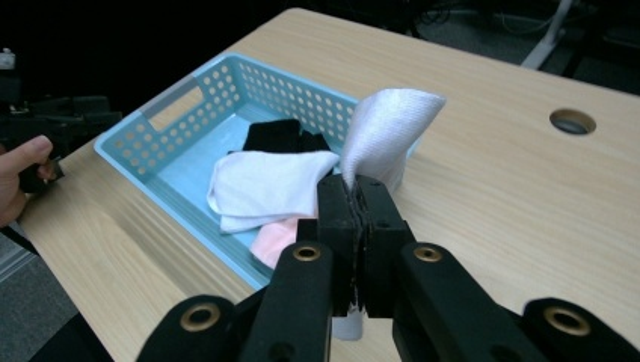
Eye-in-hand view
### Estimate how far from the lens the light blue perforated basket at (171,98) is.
Around 40.5 cm.

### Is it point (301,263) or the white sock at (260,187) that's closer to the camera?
Pretty sure it's point (301,263).

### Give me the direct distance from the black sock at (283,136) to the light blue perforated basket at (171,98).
They're about 14.5 cm apart.

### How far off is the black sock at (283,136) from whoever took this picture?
Close to 42.3 cm.

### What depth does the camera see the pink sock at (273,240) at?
Somewhere near 33.0 cm.

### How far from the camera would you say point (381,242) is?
Roughly 7.6 cm from the viewpoint.

